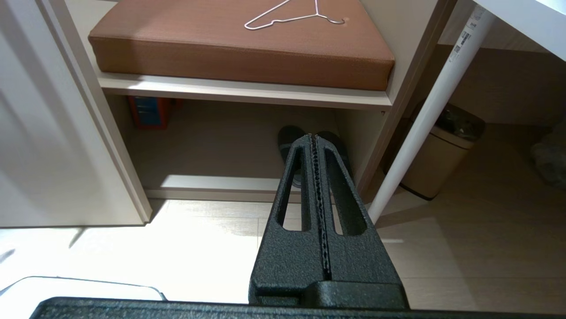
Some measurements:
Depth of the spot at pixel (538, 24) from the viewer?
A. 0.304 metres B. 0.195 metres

A

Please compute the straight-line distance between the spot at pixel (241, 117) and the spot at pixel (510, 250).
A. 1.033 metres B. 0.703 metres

A

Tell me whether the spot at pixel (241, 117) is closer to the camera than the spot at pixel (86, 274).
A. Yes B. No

B

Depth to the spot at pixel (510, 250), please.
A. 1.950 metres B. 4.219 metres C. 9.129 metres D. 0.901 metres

D

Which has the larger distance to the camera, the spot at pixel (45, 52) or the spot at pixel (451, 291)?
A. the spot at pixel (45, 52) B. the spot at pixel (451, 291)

B

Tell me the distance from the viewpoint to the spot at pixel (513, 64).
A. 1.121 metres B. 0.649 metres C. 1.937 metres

A

